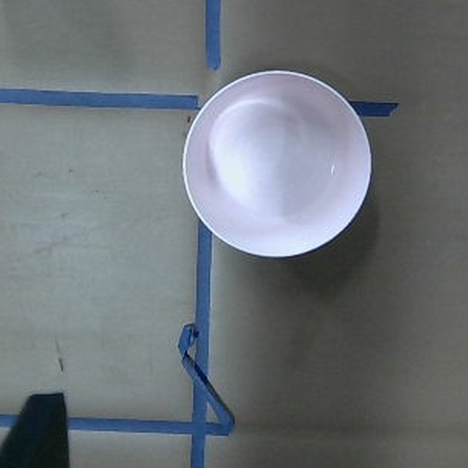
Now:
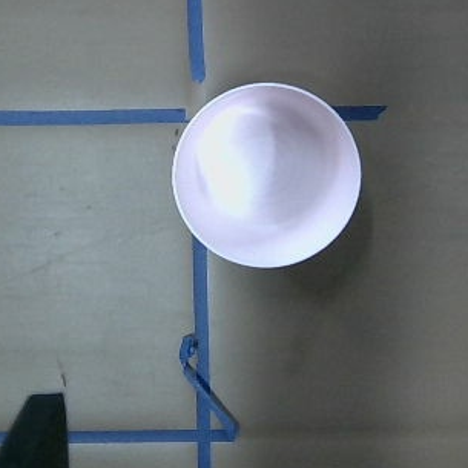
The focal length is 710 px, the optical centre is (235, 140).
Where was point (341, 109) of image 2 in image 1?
[354, 104]
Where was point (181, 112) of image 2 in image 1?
[194, 99]
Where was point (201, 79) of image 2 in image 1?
[216, 66]
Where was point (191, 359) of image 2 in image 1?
[190, 349]
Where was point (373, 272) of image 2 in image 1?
[378, 270]
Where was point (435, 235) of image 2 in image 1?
[441, 235]
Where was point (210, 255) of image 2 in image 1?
[215, 244]
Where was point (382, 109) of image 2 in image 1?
[395, 106]
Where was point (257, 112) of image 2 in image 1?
[269, 102]
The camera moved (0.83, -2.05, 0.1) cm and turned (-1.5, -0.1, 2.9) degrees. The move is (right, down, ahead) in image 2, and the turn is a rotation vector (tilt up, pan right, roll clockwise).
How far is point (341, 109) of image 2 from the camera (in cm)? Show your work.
In image 1: (354, 104)
Lens distortion: small
With the camera's turn undone = (354, 104) rotated by (1.5, 0.1, -2.9) degrees = (353, 79)
Disparity in y = 79 - 109 = -30 px
Pixels from centre = 79 - 140 = -61 px
Depth = (focal length * move down - pixels from centre * move ahead) / disparity = (710 * (-2.05) - (-61) * 0.1) / (-30) = (-1455.5 - (-6.1)) / (-30) = -1449.4 / (-30) = 48.3 cm
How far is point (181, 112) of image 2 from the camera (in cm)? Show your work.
In image 1: (194, 99)
Lens distortion: small
With the camera's turn undone = (194, 99) rotated by (1.5, 0.1, -2.9) degrees = (193, 82)
Disparity in y = 82 - 112 = -30 px
Pixels from centre = 82 - 140 = -58 px
Depth = (focal length * move down - pixels from centre * move ahead) / disparity = (710 * (-2.05) - (-58) * 0.1) / (-30) = (-1455.5 - (-5.8)) / (-30) = -1449.7 / (-30) = 48.3 cm
